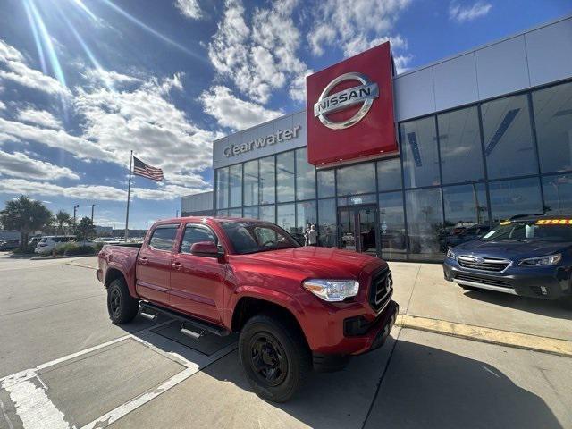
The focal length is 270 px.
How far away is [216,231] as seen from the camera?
348 centimetres

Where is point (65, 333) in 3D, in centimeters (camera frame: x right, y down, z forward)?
(-352, 190, 430)

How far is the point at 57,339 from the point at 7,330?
1227 mm

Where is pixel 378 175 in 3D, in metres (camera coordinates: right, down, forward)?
(4.16, -1.75, 12.12)

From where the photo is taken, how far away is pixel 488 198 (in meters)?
9.81

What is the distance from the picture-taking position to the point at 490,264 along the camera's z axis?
491cm

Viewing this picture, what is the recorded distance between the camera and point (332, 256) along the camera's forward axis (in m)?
3.11

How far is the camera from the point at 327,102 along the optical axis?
40.5 feet

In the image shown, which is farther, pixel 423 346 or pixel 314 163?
pixel 314 163

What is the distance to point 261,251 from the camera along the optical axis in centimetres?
340

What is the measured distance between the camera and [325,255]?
124 inches

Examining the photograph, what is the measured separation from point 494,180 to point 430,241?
10.1ft

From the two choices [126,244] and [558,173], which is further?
[558,173]

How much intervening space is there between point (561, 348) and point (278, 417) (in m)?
3.56

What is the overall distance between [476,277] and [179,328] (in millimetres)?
5440

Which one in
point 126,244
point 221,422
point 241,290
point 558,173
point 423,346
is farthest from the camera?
point 558,173

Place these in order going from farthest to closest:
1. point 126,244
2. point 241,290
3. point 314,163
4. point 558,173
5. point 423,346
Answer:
point 314,163
point 558,173
point 126,244
point 423,346
point 241,290

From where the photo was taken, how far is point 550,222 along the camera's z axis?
5.48m

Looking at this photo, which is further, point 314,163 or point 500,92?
point 314,163

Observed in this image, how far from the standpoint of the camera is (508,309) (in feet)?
15.4

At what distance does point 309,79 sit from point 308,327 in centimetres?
1316

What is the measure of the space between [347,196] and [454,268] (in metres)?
7.60

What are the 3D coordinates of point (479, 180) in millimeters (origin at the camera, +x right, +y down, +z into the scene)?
(7198, -1247, 10023)
